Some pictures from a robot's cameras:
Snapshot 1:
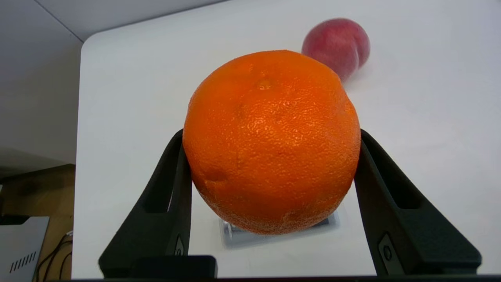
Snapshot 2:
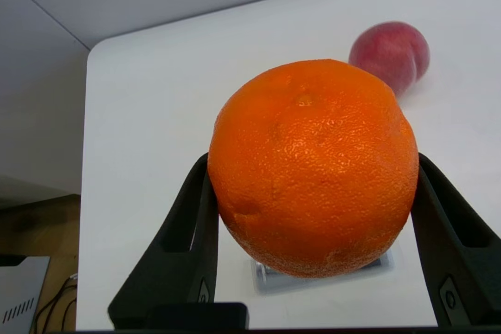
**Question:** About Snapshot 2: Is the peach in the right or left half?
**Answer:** Right.

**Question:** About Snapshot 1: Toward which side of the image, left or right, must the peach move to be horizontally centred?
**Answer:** Left.

